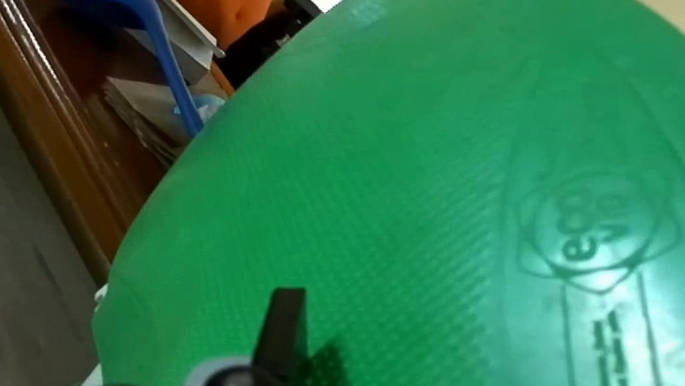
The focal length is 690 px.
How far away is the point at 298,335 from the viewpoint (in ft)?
0.452

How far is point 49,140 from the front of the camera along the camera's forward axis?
51.0 cm

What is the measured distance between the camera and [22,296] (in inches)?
22.15

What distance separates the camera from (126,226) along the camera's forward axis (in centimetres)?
47.9

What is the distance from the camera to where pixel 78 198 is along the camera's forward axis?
49.7cm

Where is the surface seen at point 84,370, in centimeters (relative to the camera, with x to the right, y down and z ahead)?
(-21.0, 14.5, 55.9)

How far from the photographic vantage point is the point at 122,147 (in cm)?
52.6

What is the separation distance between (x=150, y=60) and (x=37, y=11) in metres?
0.114

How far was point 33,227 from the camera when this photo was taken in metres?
0.626

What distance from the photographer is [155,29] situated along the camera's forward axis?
58.0 centimetres

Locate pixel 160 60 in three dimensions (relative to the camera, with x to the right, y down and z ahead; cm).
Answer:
(-14.8, -10.7, 57.2)

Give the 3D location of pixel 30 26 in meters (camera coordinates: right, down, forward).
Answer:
(-0.239, -0.127, 0.544)

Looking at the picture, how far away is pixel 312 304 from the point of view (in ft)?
0.529

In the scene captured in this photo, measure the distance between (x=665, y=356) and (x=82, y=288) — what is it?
0.593 metres
